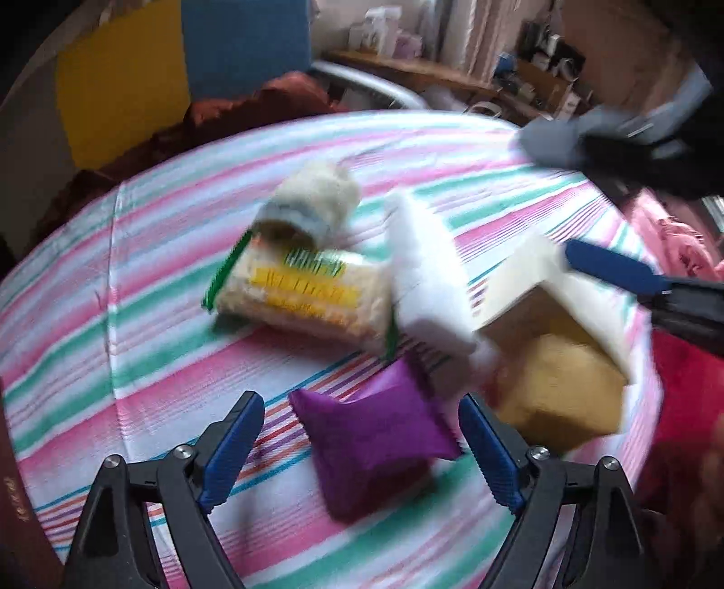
Between pixel (202,291) and the purple packet @ (376,444), which is at greater depth?
A) the purple packet @ (376,444)
B) pixel (202,291)

B

How far into the scene is pixel (392,280), counting from the camera?
A) 30.6 cm
B) 15.4 cm

B

Work out whether pixel (474,451) or pixel (310,201) is the more distant one.
A) pixel (474,451)
B) pixel (310,201)

B

What's the range from the camera to pixel (435,140)?
A) 18.0 cm
B) 86.8 cm
C) 30.4 cm
D) 51.4 cm

C

Who's farther from the camera here, pixel (555,234) or pixel (577,263)?
A) pixel (577,263)
B) pixel (555,234)

B

